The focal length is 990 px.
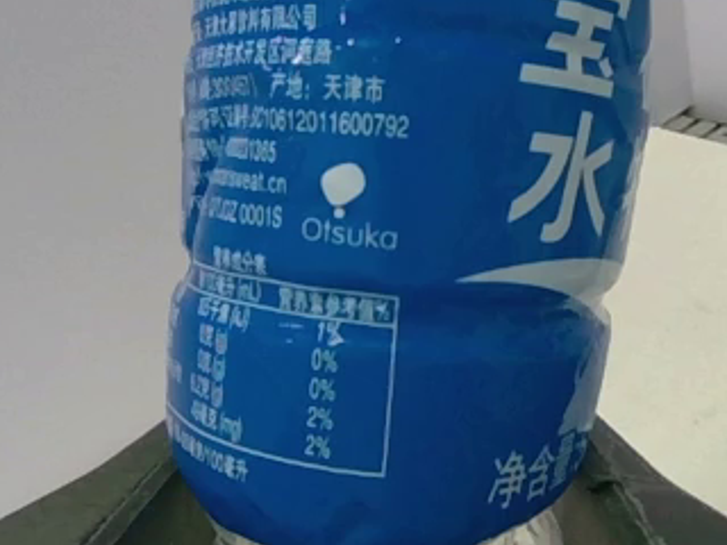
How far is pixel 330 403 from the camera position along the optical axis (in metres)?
0.090

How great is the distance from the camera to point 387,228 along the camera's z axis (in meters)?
0.088

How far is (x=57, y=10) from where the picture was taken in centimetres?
68.5

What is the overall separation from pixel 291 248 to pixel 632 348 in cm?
71.9

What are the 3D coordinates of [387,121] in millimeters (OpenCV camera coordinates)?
(2, -13, 87)

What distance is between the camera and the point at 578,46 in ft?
0.299

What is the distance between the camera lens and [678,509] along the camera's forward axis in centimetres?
9.7

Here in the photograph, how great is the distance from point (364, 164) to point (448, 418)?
24 mm

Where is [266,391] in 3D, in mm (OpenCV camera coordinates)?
(-9, 11, 93)

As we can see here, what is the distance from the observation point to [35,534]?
93 millimetres

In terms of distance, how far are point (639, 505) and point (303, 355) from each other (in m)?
0.037

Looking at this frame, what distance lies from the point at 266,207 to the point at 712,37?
3.486 feet

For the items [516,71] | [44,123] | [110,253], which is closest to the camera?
[516,71]

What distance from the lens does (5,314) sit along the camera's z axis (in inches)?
28.88

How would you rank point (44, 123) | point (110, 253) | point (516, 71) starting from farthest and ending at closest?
1. point (110, 253)
2. point (44, 123)
3. point (516, 71)

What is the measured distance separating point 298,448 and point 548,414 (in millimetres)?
25

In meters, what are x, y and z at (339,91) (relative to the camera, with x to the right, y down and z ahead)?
(-0.002, -0.016, 0.088)

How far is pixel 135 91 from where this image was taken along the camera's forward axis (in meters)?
0.736

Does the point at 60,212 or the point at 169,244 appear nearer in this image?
the point at 60,212

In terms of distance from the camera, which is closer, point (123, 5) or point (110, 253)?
point (123, 5)

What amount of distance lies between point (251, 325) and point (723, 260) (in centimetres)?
80.7

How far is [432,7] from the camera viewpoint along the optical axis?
0.086 meters
